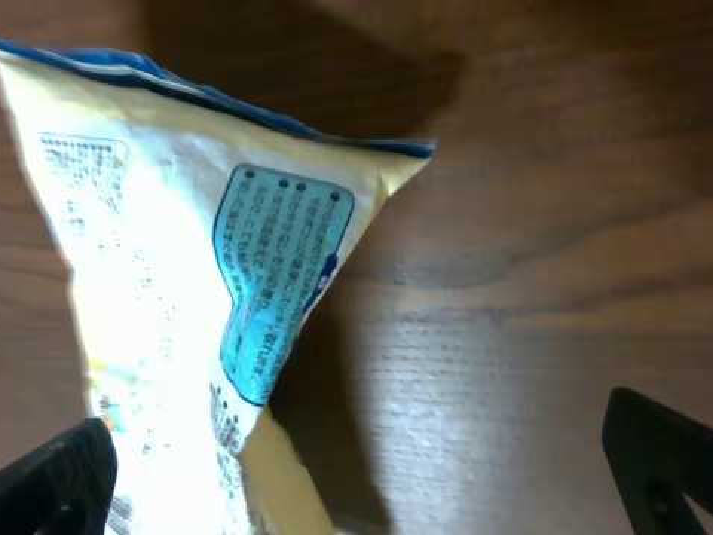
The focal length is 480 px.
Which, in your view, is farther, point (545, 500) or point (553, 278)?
point (545, 500)

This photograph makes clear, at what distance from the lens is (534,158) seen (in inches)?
6.24

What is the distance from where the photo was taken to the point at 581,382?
0.173m

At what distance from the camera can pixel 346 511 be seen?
0.720 ft

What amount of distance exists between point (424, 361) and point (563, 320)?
0.174ft

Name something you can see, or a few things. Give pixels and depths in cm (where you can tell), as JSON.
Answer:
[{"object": "brown wooden table", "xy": [585, 223], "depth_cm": 15.9}, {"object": "bag", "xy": [168, 297]}]

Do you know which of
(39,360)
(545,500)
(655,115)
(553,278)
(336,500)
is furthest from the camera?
(39,360)

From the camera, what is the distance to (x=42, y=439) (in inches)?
10.72

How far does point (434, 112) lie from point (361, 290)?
7.1cm

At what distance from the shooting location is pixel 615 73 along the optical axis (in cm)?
14.6

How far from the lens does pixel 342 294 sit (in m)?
0.192

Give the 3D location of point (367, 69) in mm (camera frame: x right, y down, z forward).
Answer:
(4, -69, 166)

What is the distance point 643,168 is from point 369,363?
0.387 ft

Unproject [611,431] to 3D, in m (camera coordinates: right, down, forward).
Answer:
(0.046, 0.030, 0.088)

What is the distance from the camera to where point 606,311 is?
0.539 ft

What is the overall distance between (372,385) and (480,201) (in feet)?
0.282

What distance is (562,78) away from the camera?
0.493 ft

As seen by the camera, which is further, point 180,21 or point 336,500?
point 336,500
